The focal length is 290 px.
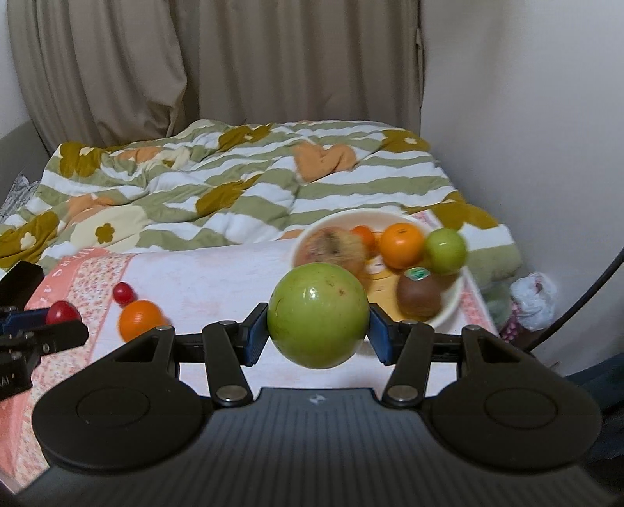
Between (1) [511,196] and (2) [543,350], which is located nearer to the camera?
(2) [543,350]

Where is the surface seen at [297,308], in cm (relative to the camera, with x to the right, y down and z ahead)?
(-0.7, 2.7, 11.4)

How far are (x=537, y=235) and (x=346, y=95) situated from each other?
1.086m

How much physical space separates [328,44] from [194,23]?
636 mm

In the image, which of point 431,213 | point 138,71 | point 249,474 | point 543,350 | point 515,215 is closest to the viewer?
point 249,474

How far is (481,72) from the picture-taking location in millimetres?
732

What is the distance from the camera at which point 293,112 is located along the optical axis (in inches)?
53.17

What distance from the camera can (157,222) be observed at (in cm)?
73.9

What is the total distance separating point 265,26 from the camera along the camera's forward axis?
3.424 ft

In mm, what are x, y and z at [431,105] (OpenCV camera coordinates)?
(515, -601, 1132)

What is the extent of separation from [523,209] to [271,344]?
785mm

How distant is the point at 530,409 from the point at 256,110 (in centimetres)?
151.1

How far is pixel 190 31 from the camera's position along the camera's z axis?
98.6cm

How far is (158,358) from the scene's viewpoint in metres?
0.069

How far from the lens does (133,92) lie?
3.501ft

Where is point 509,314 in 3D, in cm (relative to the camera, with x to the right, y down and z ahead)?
(47.6, 18.5, 58.9)

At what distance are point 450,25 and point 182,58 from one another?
3.798 feet

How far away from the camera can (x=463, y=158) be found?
97.7cm

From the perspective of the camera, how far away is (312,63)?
46.69 inches

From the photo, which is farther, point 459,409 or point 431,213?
point 431,213

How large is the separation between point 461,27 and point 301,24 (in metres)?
0.690

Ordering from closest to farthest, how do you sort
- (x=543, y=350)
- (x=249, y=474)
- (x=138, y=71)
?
(x=249, y=474) < (x=543, y=350) < (x=138, y=71)

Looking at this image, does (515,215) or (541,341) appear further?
(515,215)
